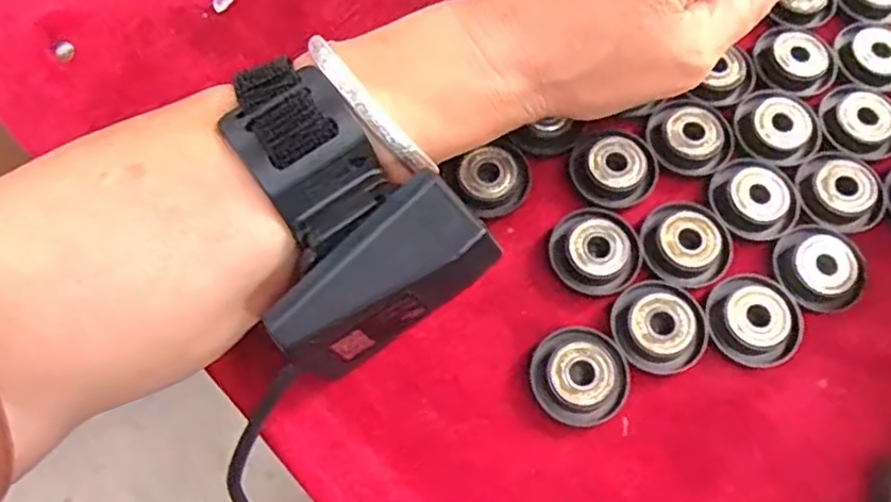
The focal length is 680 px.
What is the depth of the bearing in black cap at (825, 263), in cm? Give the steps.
Opposite edges: (771, 267), (866, 267)
Actual span ≈ 3.4 cm
Apparent span = 866 − 771 = 95 px
Depth = focal length × actual span / apparent span = 680 × 3.4 / 95 = 24.3 cm
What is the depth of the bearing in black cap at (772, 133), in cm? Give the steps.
Opposite edges: (733, 128), (820, 128)
Actual span ≈ 3.4 cm
Apparent span = 820 − 733 = 87 px
Depth = focal length × actual span / apparent span = 680 × 3.4 / 87 = 26.6 cm
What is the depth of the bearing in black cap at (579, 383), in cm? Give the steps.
Opposite edges: (528, 377), (630, 377)
Actual span ≈ 3.5 cm
Apparent span = 630 − 528 = 102 px
Depth = focal length × actual span / apparent span = 680 × 3.5 / 102 = 23.3 cm
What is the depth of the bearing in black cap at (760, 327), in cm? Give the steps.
Opposite edges: (708, 322), (803, 322)
Actual span ≈ 3.4 cm
Apparent span = 803 − 708 = 95 px
Depth = focal length × actual span / apparent span = 680 × 3.4 / 95 = 24.3 cm
